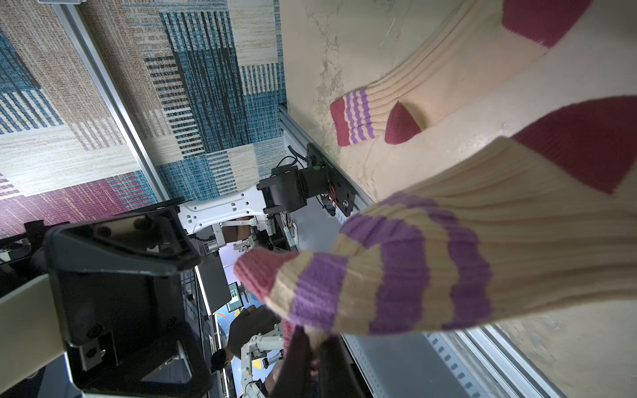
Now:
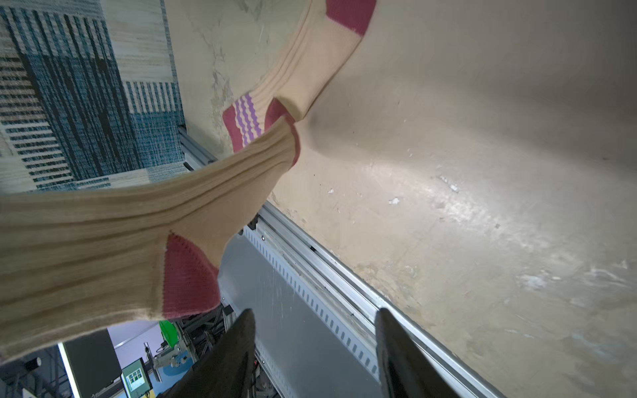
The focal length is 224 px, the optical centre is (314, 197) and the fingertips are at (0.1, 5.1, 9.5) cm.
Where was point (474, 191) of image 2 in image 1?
out of view
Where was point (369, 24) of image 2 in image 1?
[565, 35]
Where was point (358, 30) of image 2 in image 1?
[547, 42]
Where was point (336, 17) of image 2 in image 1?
[516, 28]
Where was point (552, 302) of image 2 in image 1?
out of view
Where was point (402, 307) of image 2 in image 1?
[525, 350]
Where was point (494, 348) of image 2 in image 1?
out of view
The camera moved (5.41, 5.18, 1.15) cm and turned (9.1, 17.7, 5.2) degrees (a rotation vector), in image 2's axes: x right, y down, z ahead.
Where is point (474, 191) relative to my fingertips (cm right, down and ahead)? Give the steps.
Match in image 1: out of view, so can't triangulate
Depth ≈ 16.3 cm
Right of the camera = (x − centre x) × depth ÷ focal length = (474 − 314) × 16.3 ÷ 224 = 11.6 cm
Down from the camera = (y − centre y) × depth ÷ focal length = (191 − 197) × 16.3 ÷ 224 = -0.4 cm
Offset = (right, down, depth) − fingertips = (11.6, -0.4, 16.3) − (0.1, 5.1, 9.5) = (11.5, -5.5, 6.8) cm
Between the fingers? no
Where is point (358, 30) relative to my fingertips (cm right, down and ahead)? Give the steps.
Match in image 1: (547, 42)
Lens distortion: small
Corrected for the turn = (547, 42) rotated by (-9.1, -17.7, -5.2) degrees = (415, 102)
Shift in y = 102 − 30 = 72 px
Pixels from centre = 102 − 197 = -95 px
Depth = (focal length × move down − pixels from centre × move ahead) ÷ shift = (224 × 5.18 − (-95) × 1.15) ÷ 72 = (1160.32 − (-109.25)) ÷ 72 = 1269.57 ÷ 72 = 17.6 cm
Right of the camera ≈ 3.4 cm
Down from the camera ≈ -12.3 cm
Offset = (right, down, depth) − fingertips = (3.4, -12.3, 17.6) − (0.1, 5.1, 9.5) = (3.3, -17.4, 8.1) cm
Between the fingers? no
